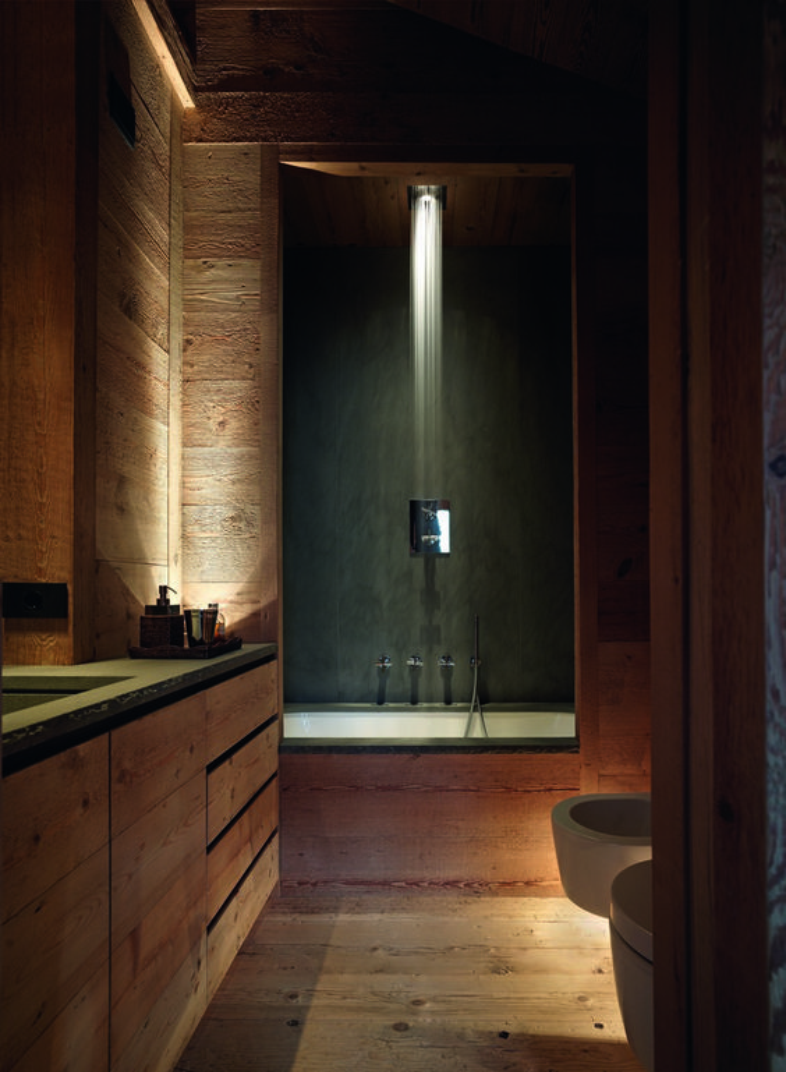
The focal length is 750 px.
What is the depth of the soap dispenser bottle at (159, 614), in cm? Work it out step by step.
Edge pixels: (162, 584), (162, 647)
Physical size ~ 17.6 cm
Size in pixels = 647 - 584 = 63 px
Depth = focal length * physical size / size in pixels = 750 * 17.6 / 63 = 209.5 cm
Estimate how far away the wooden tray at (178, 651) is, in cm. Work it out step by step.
Edge pixels: (130, 657), (242, 644)
Physical size ~ 30.4 cm
Size in pixels = sqrt((242 - 130)**2 + (657 - 644)**2) = 113 px
Depth = focal length * physical size / size in pixels = 750 * 30.4 / 113 = 201.8 cm
